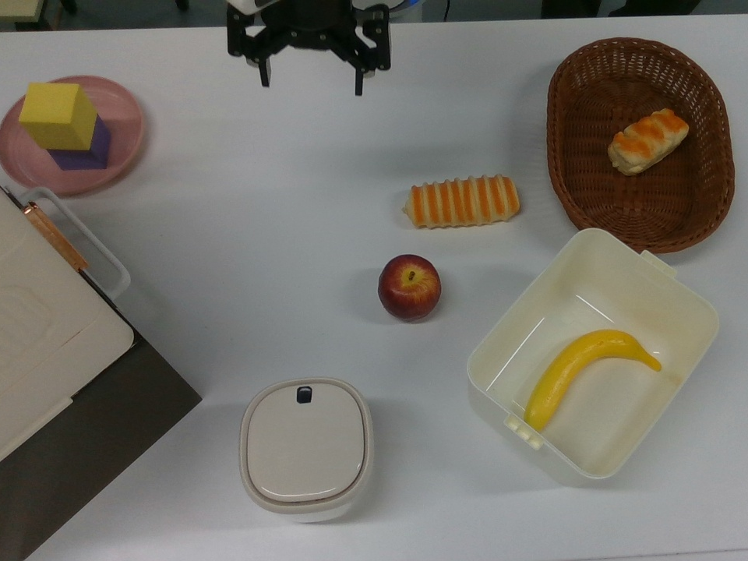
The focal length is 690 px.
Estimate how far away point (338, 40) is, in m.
0.629
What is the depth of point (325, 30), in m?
0.616
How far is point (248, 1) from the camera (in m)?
0.503
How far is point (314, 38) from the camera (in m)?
0.630
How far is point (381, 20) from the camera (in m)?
0.616
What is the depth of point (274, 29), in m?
0.621
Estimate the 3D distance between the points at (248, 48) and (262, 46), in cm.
2.0
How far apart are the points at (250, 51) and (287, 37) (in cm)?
5.4
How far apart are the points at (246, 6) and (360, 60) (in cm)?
16.4
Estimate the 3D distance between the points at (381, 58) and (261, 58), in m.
0.113
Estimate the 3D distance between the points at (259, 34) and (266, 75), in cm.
4.5
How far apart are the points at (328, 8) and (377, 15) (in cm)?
6.2
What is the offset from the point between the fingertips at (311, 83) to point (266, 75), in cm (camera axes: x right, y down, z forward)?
-4.2, -0.3, -1.8
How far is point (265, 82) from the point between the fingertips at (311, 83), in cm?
4.6
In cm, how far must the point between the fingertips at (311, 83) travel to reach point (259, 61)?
6.2
